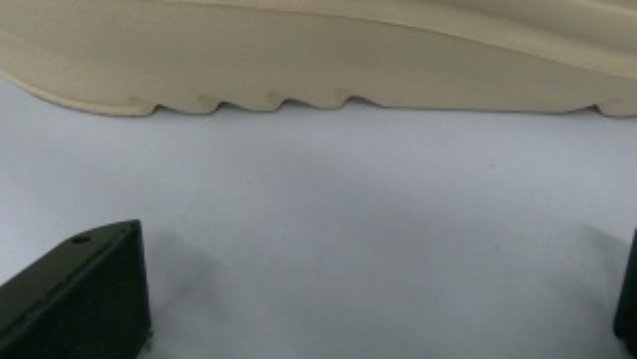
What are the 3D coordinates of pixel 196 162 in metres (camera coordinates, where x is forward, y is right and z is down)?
(0.101, -0.025, -0.003)

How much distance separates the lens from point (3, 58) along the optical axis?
3.79 inches

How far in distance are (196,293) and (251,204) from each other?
2.0cm

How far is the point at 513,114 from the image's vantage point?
4.31 inches

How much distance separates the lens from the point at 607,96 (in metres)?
0.112

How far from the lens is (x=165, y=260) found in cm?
9.1

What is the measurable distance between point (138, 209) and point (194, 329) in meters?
0.027

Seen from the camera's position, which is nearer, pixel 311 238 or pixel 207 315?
pixel 207 315

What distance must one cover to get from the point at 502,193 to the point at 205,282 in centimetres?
6.1

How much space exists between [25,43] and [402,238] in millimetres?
90

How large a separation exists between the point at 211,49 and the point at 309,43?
2.0 cm

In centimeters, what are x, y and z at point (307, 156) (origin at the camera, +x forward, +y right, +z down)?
(10.2, -0.2, -0.5)

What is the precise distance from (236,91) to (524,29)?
6.2 centimetres

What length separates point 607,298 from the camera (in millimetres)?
87

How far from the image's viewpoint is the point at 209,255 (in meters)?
0.091

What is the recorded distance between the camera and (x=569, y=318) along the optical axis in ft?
0.288

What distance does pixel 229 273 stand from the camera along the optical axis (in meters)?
0.090

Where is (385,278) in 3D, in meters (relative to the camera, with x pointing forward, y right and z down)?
(0.103, 0.014, 0.021)

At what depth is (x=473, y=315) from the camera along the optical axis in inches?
3.90
